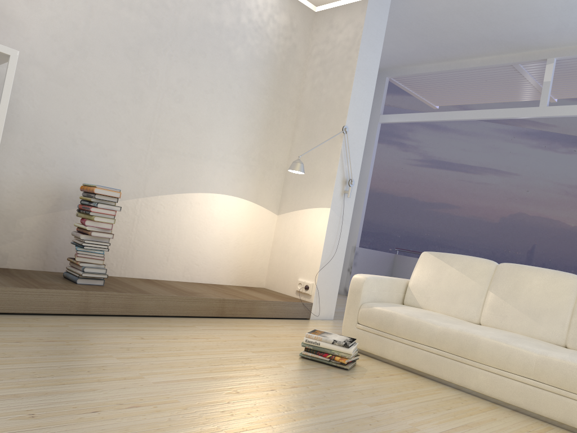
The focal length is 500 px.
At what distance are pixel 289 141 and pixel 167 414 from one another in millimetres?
3788

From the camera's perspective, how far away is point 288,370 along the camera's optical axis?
2.84 meters

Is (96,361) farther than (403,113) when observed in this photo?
No

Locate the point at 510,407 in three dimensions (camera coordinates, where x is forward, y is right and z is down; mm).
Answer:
(2906, 1293, 1109)

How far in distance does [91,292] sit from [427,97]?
6874 mm

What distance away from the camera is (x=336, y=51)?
5.09 m

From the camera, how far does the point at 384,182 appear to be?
36.4 feet

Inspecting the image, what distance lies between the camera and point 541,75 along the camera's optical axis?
675 cm

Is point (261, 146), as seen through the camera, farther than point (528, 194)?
No

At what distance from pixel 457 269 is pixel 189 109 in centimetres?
264

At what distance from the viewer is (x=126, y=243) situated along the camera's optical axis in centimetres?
415

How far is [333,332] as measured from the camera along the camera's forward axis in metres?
4.34

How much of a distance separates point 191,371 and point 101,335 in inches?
27.3

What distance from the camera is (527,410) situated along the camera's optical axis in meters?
2.84

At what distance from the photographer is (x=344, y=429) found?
2097 mm

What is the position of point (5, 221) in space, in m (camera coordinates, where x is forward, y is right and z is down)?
(3.50, -1.98, 0.04)

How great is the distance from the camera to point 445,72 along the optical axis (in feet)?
23.8

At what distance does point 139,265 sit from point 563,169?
32.3ft

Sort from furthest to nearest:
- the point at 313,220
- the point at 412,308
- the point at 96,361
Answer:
the point at 313,220
the point at 412,308
the point at 96,361

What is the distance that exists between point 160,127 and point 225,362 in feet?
7.50

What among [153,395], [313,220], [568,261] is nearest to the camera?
[153,395]

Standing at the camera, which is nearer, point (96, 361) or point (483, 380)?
point (96, 361)

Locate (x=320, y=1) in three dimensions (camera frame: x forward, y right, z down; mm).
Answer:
(5258, 335, -2262)
